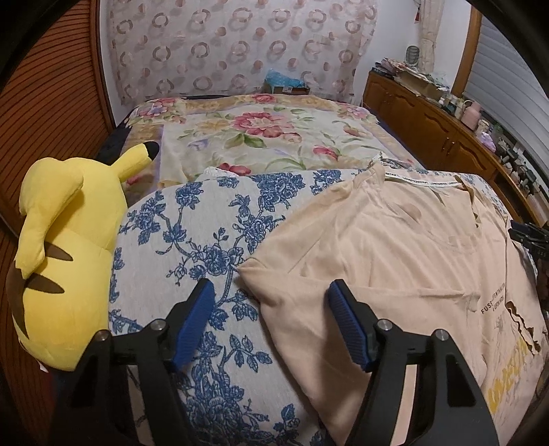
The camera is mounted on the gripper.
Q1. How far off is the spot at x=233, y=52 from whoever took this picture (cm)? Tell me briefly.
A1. Looking through the camera, the spot at x=233, y=52 is about 123.7 centimeters away.

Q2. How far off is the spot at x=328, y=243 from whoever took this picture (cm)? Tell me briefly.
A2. Looking through the camera, the spot at x=328, y=243 is about 14.4 centimeters away.

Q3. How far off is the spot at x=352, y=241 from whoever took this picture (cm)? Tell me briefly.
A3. Looking through the camera, the spot at x=352, y=241 is about 14.9 centimeters away.

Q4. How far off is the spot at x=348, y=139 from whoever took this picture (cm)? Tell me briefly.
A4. Looking through the camera, the spot at x=348, y=139 is about 83.9 centimeters away.

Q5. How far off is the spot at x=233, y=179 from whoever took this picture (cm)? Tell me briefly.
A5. Looking through the camera, the spot at x=233, y=179 is about 18.1 centimeters away.

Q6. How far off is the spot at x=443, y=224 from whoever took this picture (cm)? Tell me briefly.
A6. Looking through the camera, the spot at x=443, y=224 is about 17.8 centimeters away.

